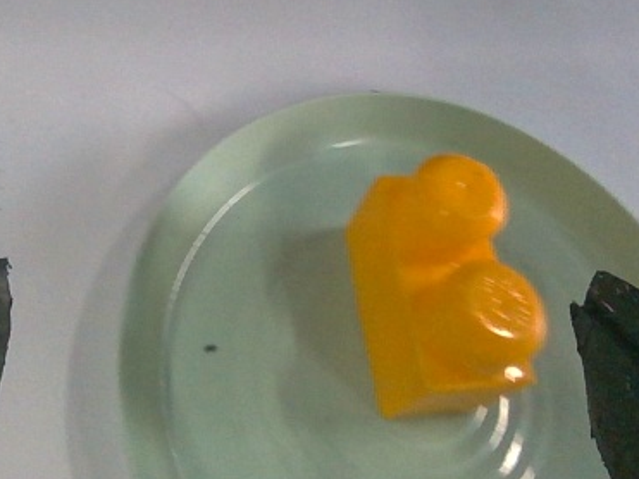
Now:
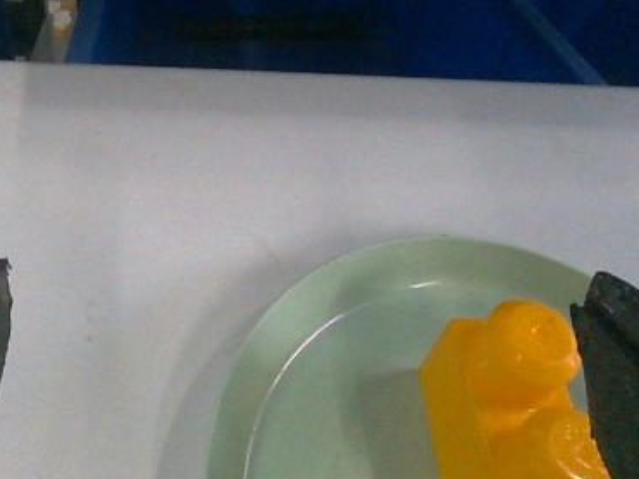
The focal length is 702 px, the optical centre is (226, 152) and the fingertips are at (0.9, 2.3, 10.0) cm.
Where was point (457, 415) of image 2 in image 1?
[380, 271]
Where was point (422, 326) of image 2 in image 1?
[349, 184]
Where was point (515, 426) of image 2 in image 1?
[437, 280]
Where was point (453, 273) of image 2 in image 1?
[382, 130]
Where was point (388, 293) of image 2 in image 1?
[315, 152]
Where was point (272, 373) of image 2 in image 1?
[194, 235]
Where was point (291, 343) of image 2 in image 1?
[214, 205]
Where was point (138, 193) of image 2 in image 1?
[49, 53]
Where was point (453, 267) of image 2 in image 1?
[382, 125]
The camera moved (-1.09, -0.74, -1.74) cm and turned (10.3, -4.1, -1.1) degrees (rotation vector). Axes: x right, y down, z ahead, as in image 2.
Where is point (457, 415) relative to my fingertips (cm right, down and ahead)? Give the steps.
Same point in image 1: (380, 271)
Lens distortion: small, but the parallax is too slight for a reliable depth
Depth: about 20.0 cm
Right of the camera = (x - centre x) * depth / focal length = (457 - 226) * 20.0 / 702 = 6.6 cm
Down from the camera = (y - centre y) * depth / focal length = (415 - 152) * 20.0 / 702 = 7.5 cm
Offset = (right, down, depth) - fingertips = (6.6, 7.5, 20.0) - (0.9, 2.3, 10.0) = (5.7, 5.2, 10.0) cm
Between the fingers? no
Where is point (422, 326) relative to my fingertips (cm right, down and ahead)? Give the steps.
Same point in image 1: (349, 184)
Lens distortion: small, but the parallax is too slight for a reliable depth
Depth: about 24.7 cm
Right of the camera = (x - centre x) * depth / focal length = (422 - 226) * 24.7 / 702 = 6.9 cm
Down from the camera = (y - centre y) * depth / focal length = (326 - 152) * 24.7 / 702 = 6.1 cm
Offset = (right, down, depth) - fingertips = (6.9, 6.1, 24.7) - (0.9, 2.3, 10.0) = (6.0, 3.8, 14.7) cm
Between the fingers? no
